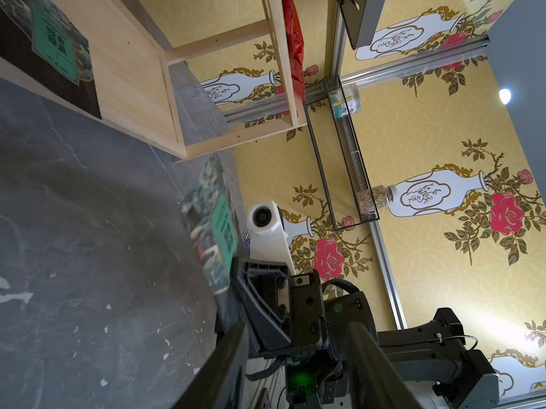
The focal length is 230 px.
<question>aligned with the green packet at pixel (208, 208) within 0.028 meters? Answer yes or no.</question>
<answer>no</answer>
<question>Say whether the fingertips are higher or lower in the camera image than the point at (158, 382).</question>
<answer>higher</answer>
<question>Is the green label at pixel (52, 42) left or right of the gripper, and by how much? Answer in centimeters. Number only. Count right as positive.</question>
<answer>-19.5</answer>
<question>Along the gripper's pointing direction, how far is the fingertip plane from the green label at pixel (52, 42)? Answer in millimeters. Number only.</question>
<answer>162</answer>
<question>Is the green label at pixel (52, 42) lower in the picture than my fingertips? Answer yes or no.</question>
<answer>no</answer>
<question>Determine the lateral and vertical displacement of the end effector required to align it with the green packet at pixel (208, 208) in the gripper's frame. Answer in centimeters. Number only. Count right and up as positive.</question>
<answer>(-4.9, 2.5)</answer>
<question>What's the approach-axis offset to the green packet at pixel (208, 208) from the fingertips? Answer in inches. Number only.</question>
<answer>2.2</answer>
